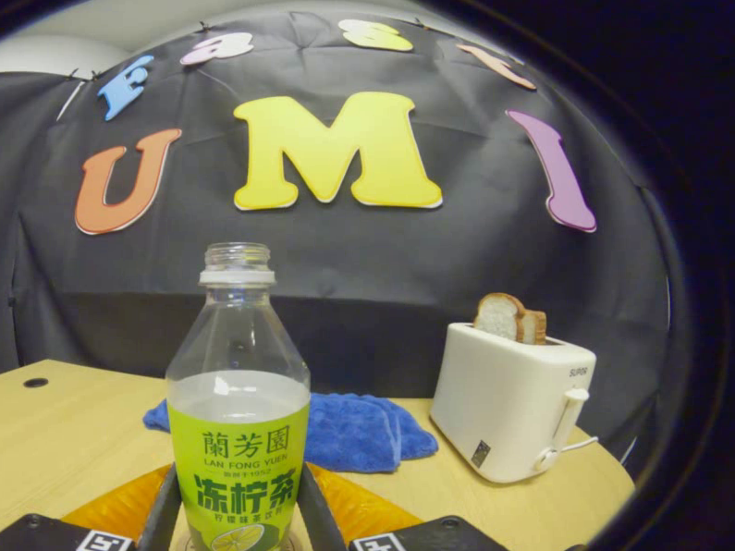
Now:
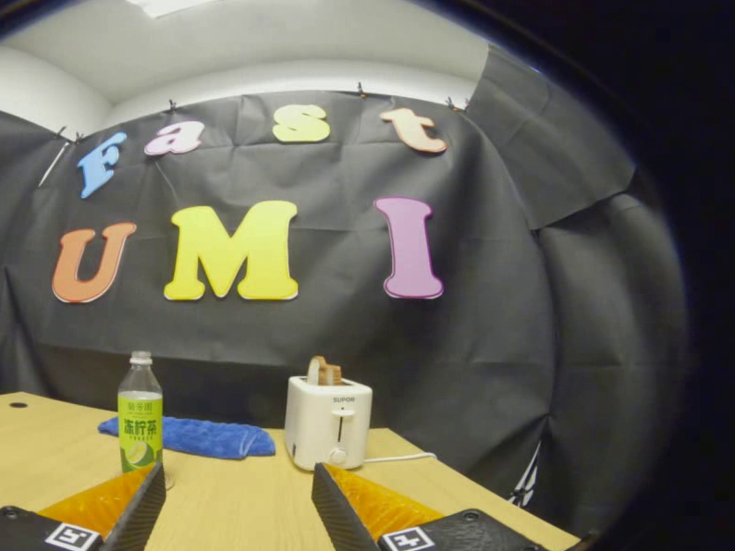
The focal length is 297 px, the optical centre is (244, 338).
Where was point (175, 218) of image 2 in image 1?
[238, 112]
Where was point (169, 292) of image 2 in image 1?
[242, 200]
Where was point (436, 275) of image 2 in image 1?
[588, 206]
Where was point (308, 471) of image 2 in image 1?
[502, 485]
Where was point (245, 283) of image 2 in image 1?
[362, 183]
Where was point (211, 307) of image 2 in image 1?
[311, 218]
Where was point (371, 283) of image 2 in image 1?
[533, 200]
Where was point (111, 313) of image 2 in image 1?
[156, 240]
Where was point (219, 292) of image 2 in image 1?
[322, 196]
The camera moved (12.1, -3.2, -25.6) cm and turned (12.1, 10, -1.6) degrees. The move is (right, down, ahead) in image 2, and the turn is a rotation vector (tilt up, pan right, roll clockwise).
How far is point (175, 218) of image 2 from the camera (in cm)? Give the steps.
Match in image 1: (238, 112)
Lens distortion: too large to triangulate
Estimated depth ≈ 81.2 cm
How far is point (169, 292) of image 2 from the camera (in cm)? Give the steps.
Match in image 1: (242, 200)
Lens distortion: too large to triangulate
Estimated depth ≈ 77.2 cm
